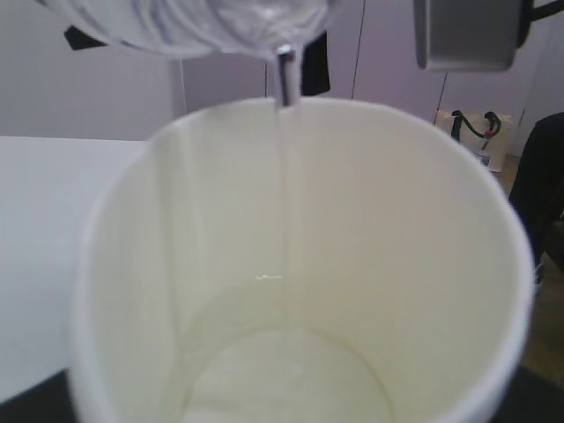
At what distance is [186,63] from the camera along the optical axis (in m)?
1.915

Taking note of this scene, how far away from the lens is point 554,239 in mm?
318

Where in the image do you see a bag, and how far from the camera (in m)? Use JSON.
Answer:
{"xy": [471, 132], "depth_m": 2.067}

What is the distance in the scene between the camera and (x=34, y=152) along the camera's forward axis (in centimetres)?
44.7

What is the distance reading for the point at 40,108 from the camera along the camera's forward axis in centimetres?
88.4

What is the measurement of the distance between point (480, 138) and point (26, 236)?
6.933ft

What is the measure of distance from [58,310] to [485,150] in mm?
2175

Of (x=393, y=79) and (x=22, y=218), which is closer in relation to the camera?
(x=22, y=218)

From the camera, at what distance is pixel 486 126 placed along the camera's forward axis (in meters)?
2.067

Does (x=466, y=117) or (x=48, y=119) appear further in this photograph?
(x=466, y=117)

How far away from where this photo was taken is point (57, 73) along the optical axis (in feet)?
3.039

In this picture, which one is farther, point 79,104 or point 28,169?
point 79,104

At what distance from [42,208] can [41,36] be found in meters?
0.650

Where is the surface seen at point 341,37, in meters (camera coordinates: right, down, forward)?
(0.243, -0.655, 1.785)

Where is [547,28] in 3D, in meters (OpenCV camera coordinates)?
(1.140, -0.724, 1.876)

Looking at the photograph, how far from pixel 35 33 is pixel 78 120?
23.6 cm

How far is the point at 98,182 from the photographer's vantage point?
0.405 m

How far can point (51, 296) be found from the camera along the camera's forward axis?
28.3cm
